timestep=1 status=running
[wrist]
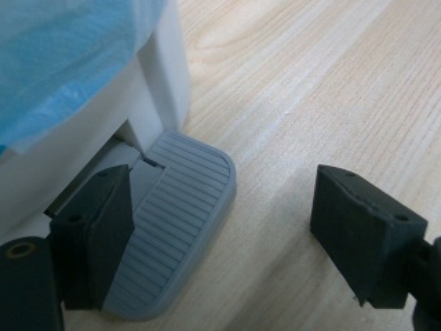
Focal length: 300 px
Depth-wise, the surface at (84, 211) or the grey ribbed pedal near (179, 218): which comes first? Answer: Going with the surface at (84, 211).
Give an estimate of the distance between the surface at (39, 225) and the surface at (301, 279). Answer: I'd say 8.3 centimetres.
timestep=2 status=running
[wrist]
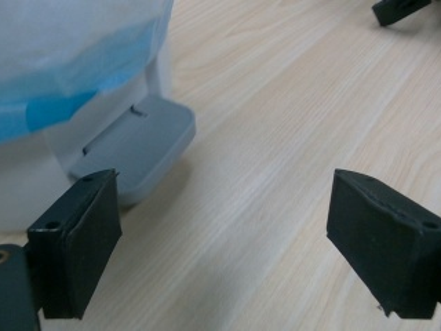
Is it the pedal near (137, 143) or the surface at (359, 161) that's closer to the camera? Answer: the pedal near (137, 143)
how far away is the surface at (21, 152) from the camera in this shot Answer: 12.0 centimetres.
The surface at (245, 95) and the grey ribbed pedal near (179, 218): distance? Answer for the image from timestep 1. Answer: Close to 7.2 centimetres.
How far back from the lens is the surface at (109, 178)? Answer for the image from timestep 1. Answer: 8.3 centimetres, roughly.
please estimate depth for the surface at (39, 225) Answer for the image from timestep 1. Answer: It's 7.8 centimetres away.
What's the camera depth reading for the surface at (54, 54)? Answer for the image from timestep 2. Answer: I'd say 9.6 centimetres.
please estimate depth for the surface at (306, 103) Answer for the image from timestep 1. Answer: Looks like 14.3 centimetres.
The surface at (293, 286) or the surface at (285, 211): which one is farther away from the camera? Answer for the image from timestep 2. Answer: The surface at (285, 211) is more distant.
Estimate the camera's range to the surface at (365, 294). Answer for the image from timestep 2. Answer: It's roughly 14.4 centimetres from the lens.
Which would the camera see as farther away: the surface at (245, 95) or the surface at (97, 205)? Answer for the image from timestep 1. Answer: The surface at (245, 95), by depth.
